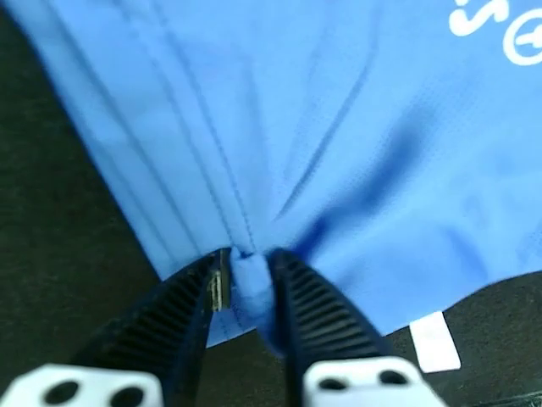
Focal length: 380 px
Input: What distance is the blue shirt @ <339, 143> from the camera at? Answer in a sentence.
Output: The distance between the lens and the blue shirt @ <339, 143> is 126 millimeters.
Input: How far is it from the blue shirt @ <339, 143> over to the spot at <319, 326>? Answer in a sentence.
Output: A straight line from the blue shirt @ <339, 143> to the spot at <319, 326> would be 61 millimeters long.
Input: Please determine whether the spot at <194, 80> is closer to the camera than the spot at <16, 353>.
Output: Yes.
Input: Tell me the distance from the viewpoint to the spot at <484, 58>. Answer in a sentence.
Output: The range from the camera to the spot at <484, 58> is 128 millimeters.
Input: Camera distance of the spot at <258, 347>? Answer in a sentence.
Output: Measured from the camera, the spot at <258, 347> is 165 millimeters away.
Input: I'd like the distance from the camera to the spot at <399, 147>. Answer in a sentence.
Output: In camera coordinates, the spot at <399, 147> has a depth of 129 millimeters.
